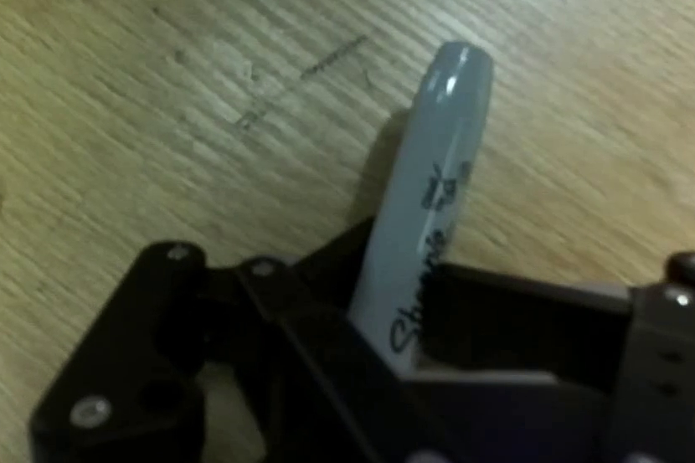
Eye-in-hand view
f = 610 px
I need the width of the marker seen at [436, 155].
1.7 cm
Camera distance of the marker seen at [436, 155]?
13.8 cm
